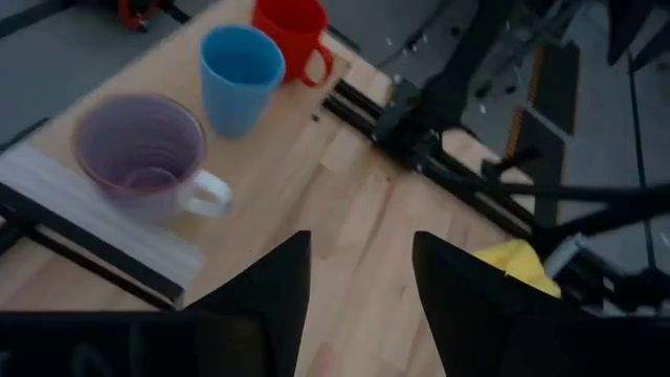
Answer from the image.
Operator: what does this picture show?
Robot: a gripper's two black fingers over a wooden tabletop with purple, blue and red cups on it, plus some black equipment and a yellow item off to the right.
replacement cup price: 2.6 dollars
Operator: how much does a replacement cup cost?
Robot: 2.6 dollars
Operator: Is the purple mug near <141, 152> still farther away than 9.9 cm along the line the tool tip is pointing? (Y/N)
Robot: Y
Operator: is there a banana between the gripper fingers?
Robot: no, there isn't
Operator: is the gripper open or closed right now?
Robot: it's open
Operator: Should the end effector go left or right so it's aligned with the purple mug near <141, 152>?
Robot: left
